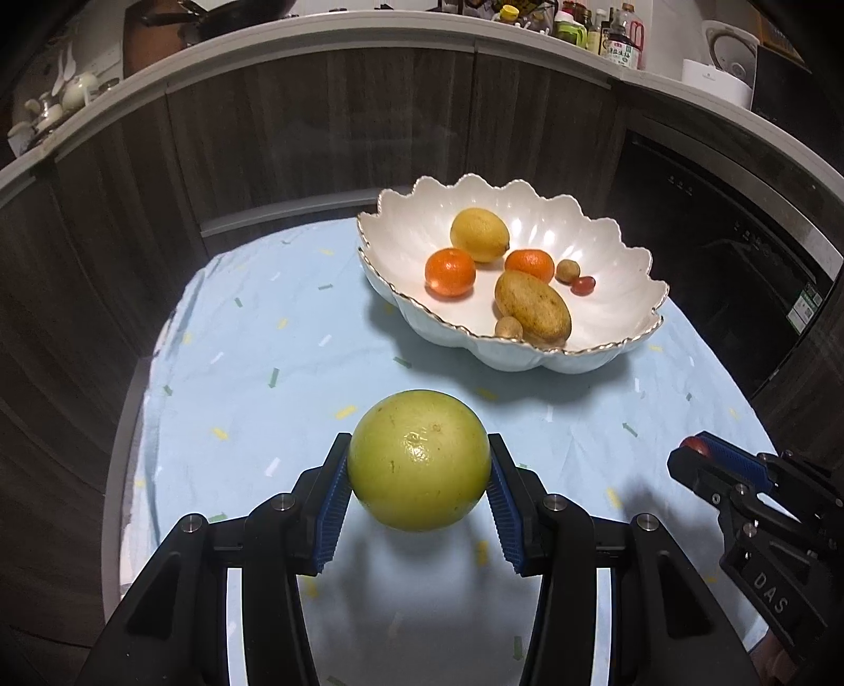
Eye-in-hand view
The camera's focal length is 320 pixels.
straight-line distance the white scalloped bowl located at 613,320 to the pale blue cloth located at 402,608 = 28.1 centimeters
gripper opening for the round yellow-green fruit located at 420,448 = 4.2 centimeters
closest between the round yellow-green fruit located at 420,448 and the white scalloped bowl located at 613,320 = the round yellow-green fruit
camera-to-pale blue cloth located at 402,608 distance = 13.3 centimeters
